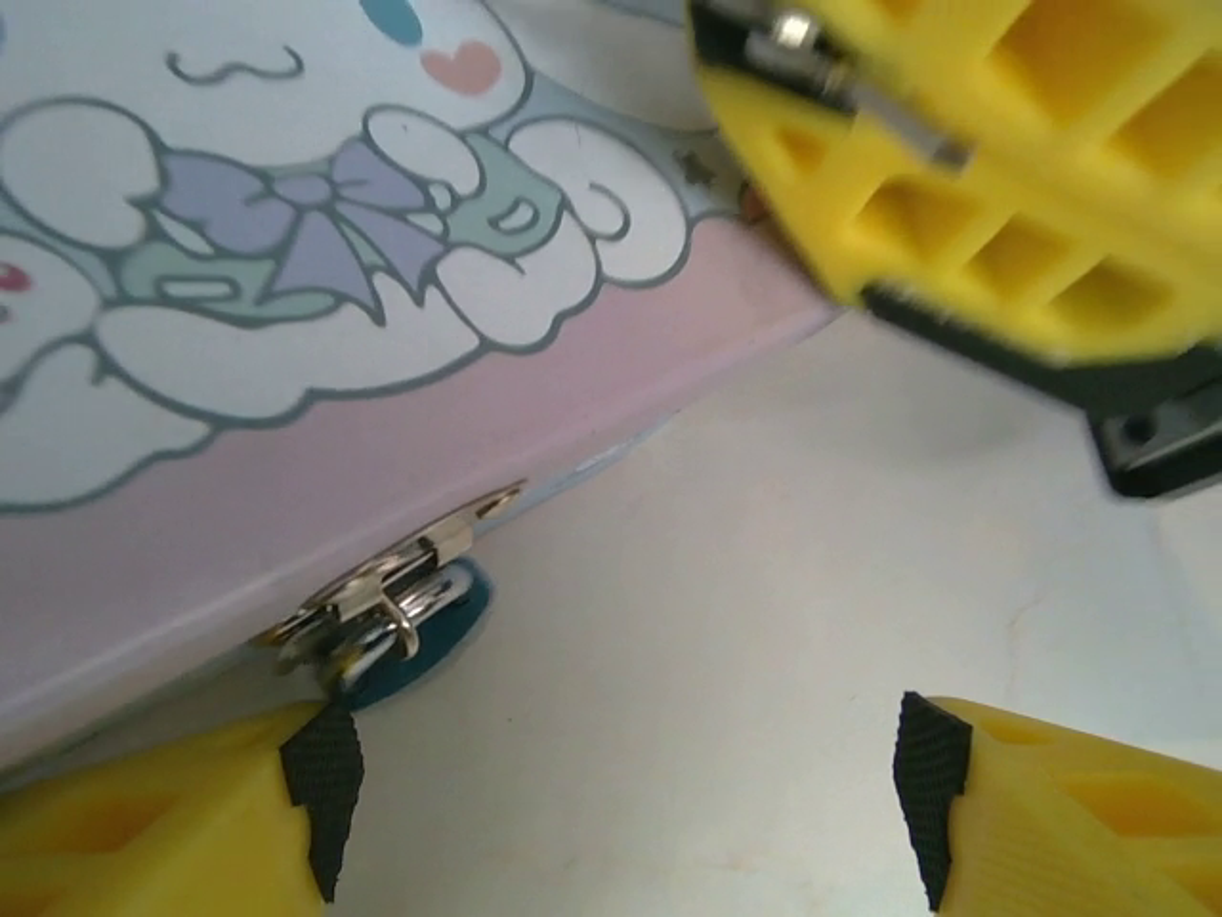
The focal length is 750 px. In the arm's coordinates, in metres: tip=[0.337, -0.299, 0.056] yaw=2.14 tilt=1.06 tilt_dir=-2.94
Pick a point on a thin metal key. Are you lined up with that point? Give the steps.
Thin metal key: pixel (884, 113)
Spot straight below the gripper: (490, 771)
Gap right in the picture ≈ -0.010 m, ignoring height (the point only appears right of the landing spot because of the viewpoint)
Gap up in the picture ≈ 0.044 m
Picture right, in the arm's axes = (cos(yaw), sin(yaw)) = (cos(2.14), sin(2.14)) = (-0.539, 0.842)
Picture up, in the arm's axes = (-sin(yaw), cos(yaw)) = (-0.842, -0.539)
Move = gap right × picture right + gap up × picture up = -0.010 × (-0.539, 0.842) + 0.044 × (-0.842, -0.539) = (-0.032, -0.032) m
Goal = tip + move = (0.337, -0.299) + (-0.032, -0.032) = (0.305, -0.331) m
Length of the move = √((-0.032)² + (-0.032)²) = 0.045 m
Lined up (within 0.02 m)? 0.045 ≥ 0.02, so no
